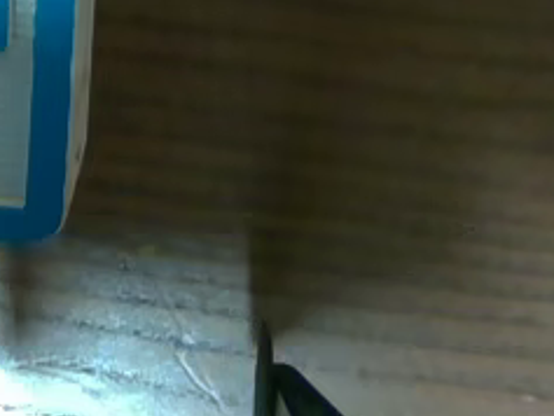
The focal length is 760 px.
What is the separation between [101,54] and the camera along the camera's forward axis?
0.093 metres

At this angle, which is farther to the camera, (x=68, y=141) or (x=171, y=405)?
(x=171, y=405)

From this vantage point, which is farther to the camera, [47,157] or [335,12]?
[335,12]

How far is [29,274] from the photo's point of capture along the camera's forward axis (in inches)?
4.00

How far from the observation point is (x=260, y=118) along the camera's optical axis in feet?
0.327

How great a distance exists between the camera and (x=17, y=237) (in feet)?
0.223

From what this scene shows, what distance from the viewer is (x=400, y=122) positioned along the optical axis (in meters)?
0.103

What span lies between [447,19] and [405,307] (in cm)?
3.9

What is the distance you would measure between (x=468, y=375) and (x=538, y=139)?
0.035m

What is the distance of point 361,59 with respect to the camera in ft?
0.327

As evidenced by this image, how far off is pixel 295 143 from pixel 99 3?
31 millimetres

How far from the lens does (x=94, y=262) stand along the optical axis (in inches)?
4.04

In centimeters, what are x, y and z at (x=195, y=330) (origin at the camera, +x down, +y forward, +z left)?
(1.7, 10.8, 1.2)

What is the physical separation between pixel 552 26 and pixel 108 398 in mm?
77

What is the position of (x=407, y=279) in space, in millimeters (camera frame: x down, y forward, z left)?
(10, 111, -17)

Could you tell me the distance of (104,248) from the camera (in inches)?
4.02

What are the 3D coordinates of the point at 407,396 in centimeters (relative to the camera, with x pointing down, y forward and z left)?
(2.7, 11.7, -1.8)

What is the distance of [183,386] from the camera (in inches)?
4.36

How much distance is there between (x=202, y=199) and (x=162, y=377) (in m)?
0.027

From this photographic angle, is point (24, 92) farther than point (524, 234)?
No

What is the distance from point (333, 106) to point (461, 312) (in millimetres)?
35
